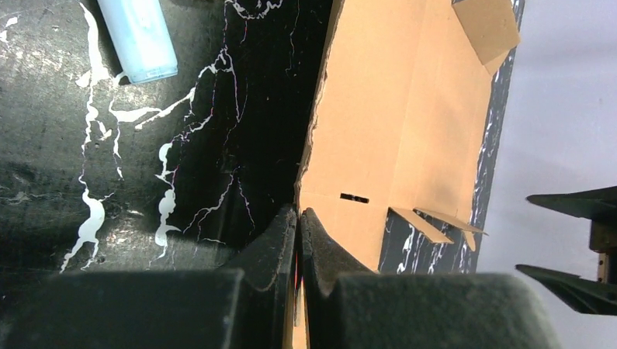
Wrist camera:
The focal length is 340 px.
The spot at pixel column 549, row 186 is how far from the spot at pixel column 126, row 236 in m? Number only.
0.762
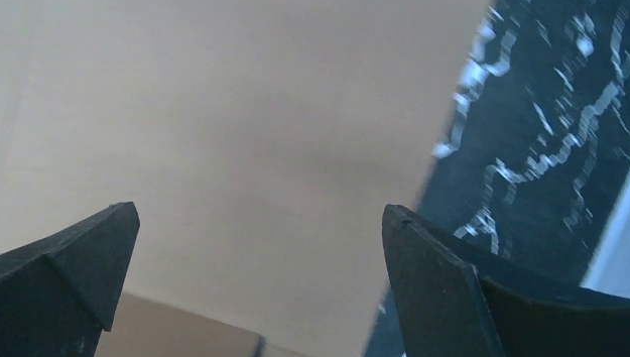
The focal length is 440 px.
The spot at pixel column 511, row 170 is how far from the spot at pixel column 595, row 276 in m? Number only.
0.084
